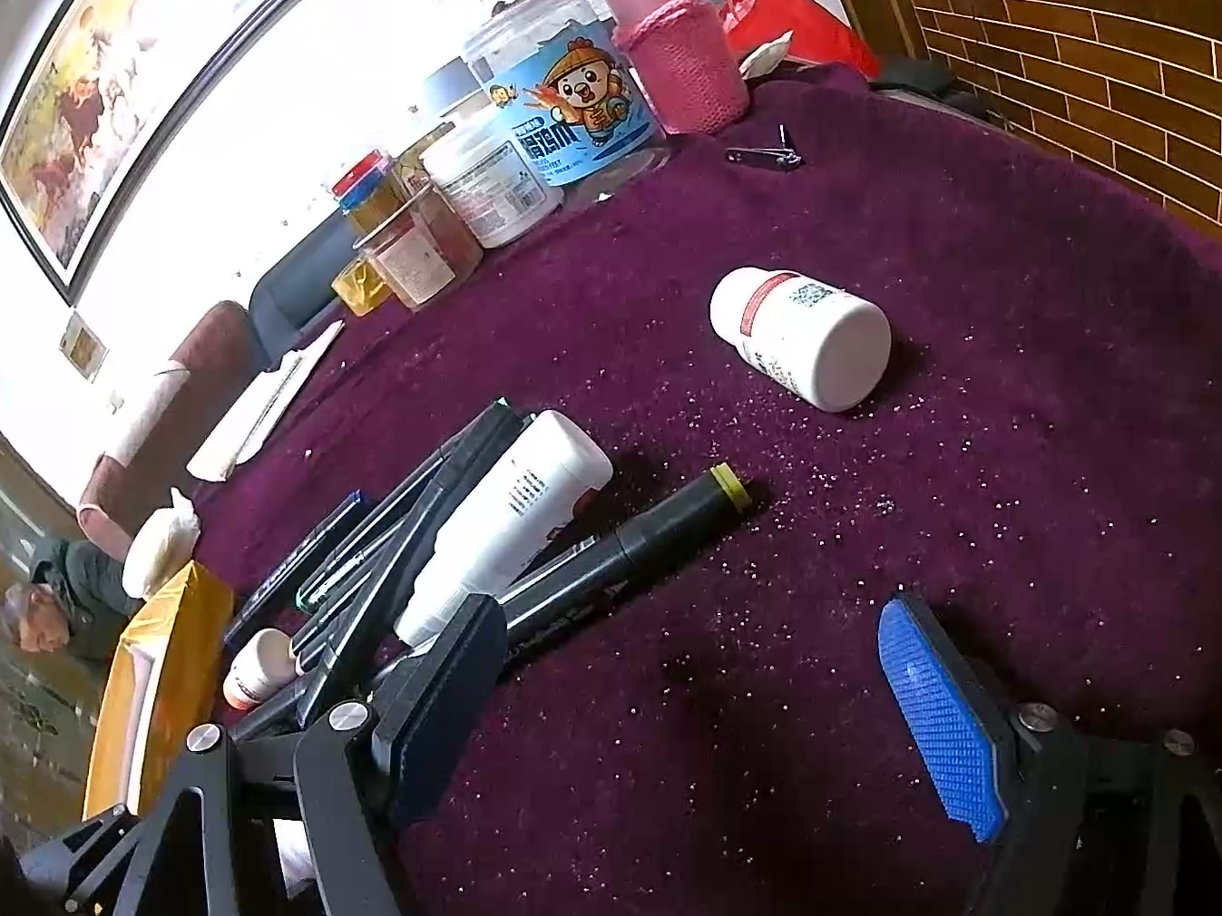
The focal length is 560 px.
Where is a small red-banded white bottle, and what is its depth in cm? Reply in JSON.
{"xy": [802, 337], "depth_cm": 14.6}
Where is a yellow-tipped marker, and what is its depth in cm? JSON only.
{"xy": [648, 532], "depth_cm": 15.3}
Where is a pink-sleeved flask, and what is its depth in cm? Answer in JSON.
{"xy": [675, 52], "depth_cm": 32.5}
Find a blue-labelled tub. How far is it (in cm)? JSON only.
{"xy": [566, 106], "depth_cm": 31.6}
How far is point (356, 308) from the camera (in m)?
0.531
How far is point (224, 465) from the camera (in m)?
0.478
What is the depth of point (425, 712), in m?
0.077
